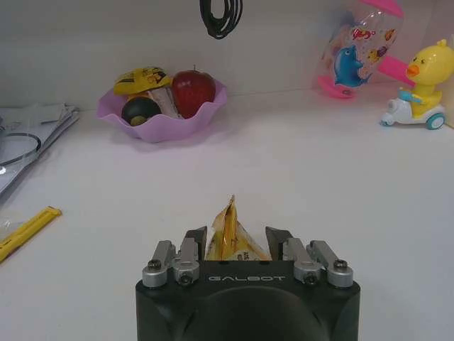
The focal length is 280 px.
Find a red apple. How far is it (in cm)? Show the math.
Location: (193, 88)
Opposite edges: (173, 98), (215, 86)
Apparent size = sqrt((215 - 173)^2 + (98 - 86)^2) = 44 px
True size: about 7.4 cm
Depth = focal length * true size / apparent size = 280 * 7.4 / 44 = 47.1 cm
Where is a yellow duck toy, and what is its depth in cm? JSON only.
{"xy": [420, 87], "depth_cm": 40.8}
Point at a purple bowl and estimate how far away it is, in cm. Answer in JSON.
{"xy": [164, 123], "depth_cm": 39.5}
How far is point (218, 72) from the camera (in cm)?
56.3
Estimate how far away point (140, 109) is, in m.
0.43
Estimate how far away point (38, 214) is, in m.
0.31
